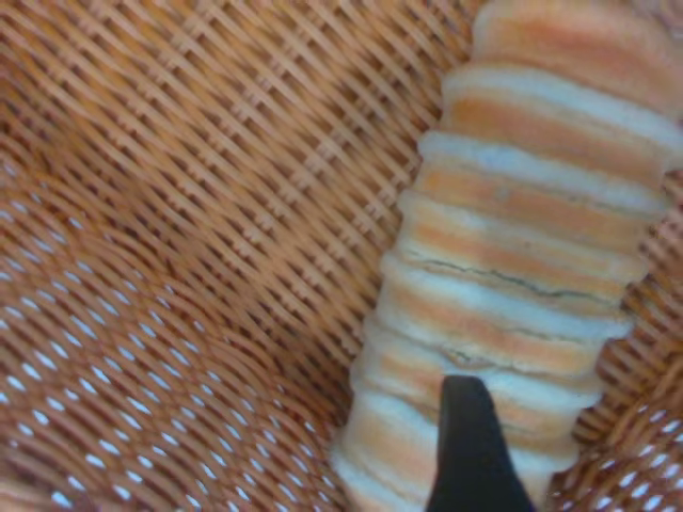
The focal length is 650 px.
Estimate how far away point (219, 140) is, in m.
0.193
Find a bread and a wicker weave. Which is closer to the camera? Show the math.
Bread: pixel (523, 245), depth ≈ 15.1 cm
Wicker weave: pixel (193, 213), depth ≈ 19.6 cm
Depths: 15.1 < 19.6
Answer: bread
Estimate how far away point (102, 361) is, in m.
0.164
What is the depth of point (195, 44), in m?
0.188
